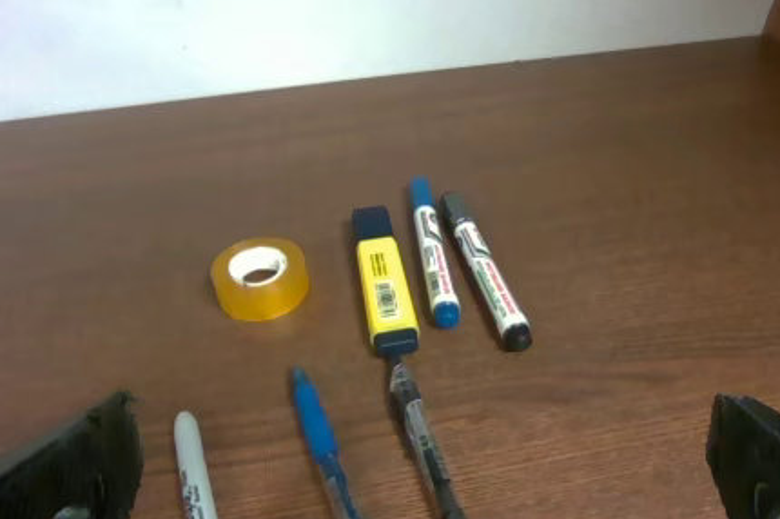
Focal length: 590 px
Tell me the distance from the viewpoint to the yellow tape roll. [inches] -> Around 13.9 in
How much is the width of the yellow tape roll, in inches? -> Around 2.0 in
